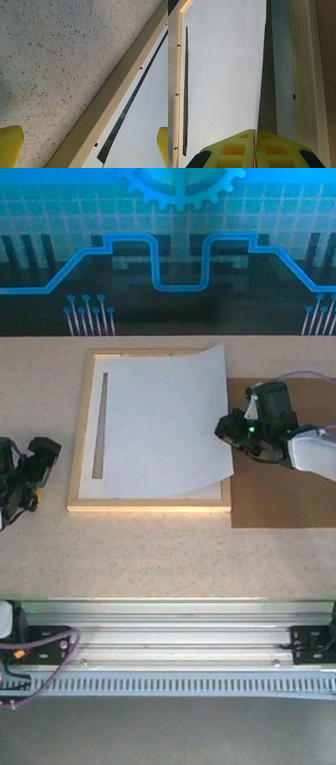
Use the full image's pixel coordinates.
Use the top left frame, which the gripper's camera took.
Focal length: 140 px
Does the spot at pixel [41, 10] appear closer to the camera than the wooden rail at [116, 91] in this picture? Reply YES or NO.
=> YES
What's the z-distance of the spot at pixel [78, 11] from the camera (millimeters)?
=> 143 millimeters
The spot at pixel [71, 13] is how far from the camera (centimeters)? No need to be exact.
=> 14 centimeters
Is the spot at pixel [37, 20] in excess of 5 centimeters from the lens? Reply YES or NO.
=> YES
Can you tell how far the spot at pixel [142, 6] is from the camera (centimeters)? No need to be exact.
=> 23 centimeters
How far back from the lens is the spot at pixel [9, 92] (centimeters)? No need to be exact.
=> 11 centimeters
